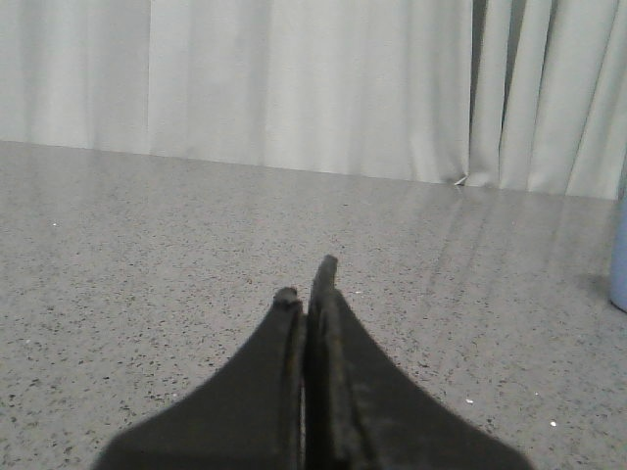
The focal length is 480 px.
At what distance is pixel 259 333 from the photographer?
9.6 centimetres

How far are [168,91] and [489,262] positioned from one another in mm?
541

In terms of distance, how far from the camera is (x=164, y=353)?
28.1 cm

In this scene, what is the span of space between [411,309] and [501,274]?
5.31 inches

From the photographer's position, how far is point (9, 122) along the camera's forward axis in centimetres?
76.0

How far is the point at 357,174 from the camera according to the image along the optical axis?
807 millimetres

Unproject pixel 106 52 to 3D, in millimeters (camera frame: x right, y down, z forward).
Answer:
(-313, -242, 729)

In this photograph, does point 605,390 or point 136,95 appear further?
point 136,95

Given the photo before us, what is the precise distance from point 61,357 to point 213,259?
162 millimetres

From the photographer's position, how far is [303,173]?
2.543ft

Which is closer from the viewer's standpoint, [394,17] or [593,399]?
[593,399]

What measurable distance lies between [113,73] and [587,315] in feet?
2.292

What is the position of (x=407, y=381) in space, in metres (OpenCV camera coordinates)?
(0.015, 0.028, 0.079)

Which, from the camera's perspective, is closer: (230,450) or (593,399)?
(230,450)

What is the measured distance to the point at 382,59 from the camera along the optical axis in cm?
74.2

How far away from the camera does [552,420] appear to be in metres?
0.261

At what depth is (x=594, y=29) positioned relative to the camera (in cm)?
74.7

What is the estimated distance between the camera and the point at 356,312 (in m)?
0.352

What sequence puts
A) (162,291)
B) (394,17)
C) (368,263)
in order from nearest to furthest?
1. (162,291)
2. (368,263)
3. (394,17)

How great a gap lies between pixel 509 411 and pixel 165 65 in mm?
670

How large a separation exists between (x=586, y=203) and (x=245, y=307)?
2.165 ft

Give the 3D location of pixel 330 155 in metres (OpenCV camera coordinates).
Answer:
(0.027, -0.096, 0.794)

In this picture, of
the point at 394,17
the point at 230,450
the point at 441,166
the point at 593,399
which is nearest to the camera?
the point at 230,450
